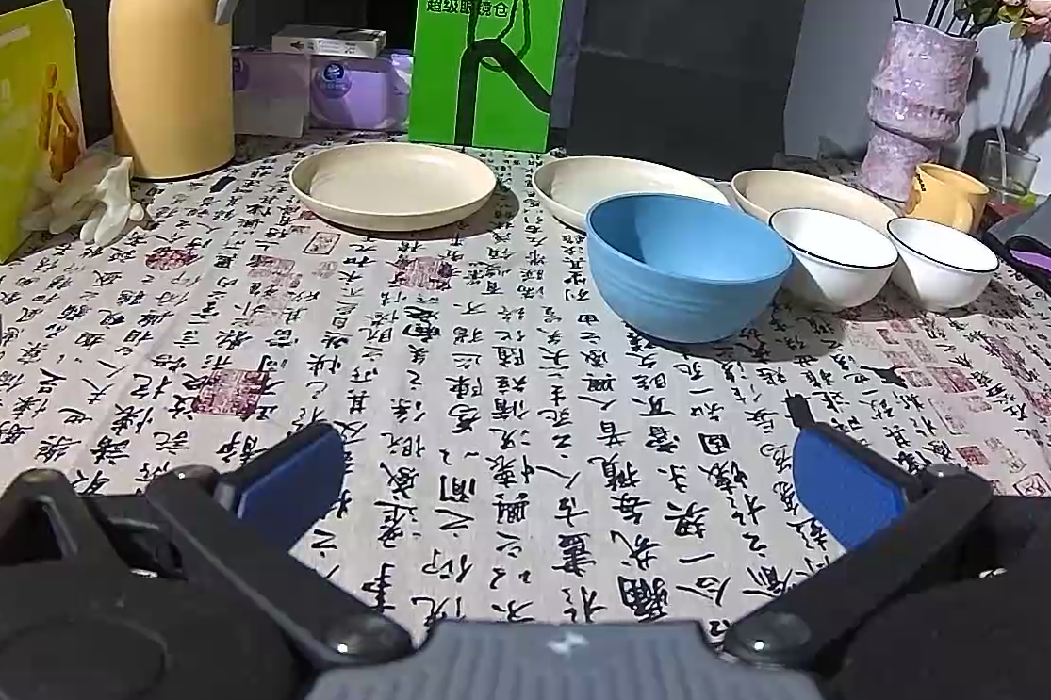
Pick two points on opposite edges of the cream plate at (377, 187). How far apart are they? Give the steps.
Physical size ≈ 20.8 cm
Edge pixels: (292, 187), (495, 187)
Size in pixels = 495 − 292 = 203 px
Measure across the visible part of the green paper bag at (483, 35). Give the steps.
Physical size ≈ 17.7 cm
Edge pixels: (415, 29), (557, 42)
Size in pixels = √((557 − 415)² + (42 − 29)²) = 143 px
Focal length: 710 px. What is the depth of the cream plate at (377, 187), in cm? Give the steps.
Distance = focal length × physical size / size in pixels = 710 × 20.8 / 203 = 72.7 cm
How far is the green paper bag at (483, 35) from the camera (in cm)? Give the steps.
Distance = focal length × physical size / size in pixels = 710 × 17.7 / 143 = 87.9 cm
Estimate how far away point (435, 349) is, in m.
0.472
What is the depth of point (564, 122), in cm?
95.0
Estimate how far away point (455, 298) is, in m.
0.536
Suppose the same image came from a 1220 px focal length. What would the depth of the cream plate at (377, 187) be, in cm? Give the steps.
Distance = focal length × physical size / size in pixels = 1220 × 20.8 / 203 = 125.0 cm
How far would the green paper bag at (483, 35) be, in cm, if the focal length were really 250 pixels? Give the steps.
Distance = focal length × physical size / size in pixels = 250 × 17.7 / 143 = 30.9 cm
